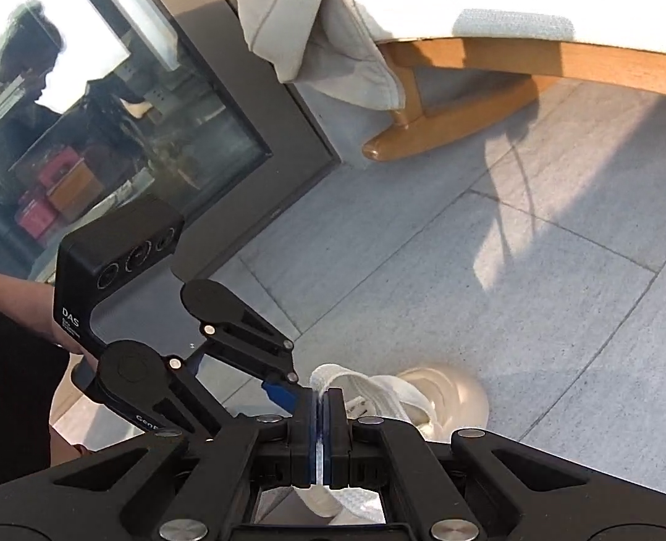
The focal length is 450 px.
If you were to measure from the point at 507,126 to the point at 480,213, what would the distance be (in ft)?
0.677

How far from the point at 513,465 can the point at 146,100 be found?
76.4cm

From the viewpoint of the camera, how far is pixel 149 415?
0.228 m

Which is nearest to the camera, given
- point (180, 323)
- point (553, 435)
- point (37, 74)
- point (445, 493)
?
point (445, 493)

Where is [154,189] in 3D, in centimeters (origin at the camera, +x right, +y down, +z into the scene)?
(-30.7, -14.2, 74.7)

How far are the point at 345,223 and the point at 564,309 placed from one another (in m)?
0.383

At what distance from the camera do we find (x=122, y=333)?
0.258 metres

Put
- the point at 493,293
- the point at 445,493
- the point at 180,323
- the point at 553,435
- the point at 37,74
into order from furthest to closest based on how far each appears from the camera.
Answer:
1. the point at 37,74
2. the point at 493,293
3. the point at 553,435
4. the point at 180,323
5. the point at 445,493

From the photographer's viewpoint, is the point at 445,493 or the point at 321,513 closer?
the point at 445,493

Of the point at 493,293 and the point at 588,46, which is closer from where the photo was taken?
the point at 588,46

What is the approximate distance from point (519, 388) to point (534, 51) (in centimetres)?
30.3

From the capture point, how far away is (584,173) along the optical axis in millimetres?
529

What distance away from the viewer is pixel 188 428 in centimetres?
23.5

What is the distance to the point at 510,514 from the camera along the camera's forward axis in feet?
0.188

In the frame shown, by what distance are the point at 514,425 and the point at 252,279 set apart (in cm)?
48.6

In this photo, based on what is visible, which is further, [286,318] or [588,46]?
[286,318]

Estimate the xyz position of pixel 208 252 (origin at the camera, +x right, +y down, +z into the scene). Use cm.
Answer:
(-22.1, -3.3, 80.3)

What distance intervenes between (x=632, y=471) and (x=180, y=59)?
2.628ft

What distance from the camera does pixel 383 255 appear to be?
621 millimetres

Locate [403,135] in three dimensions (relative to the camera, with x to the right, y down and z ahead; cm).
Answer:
(9.1, -17.5, 57.6)

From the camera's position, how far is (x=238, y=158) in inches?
31.03

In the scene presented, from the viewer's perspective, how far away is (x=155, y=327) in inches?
10.85

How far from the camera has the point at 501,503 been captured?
0.061 metres
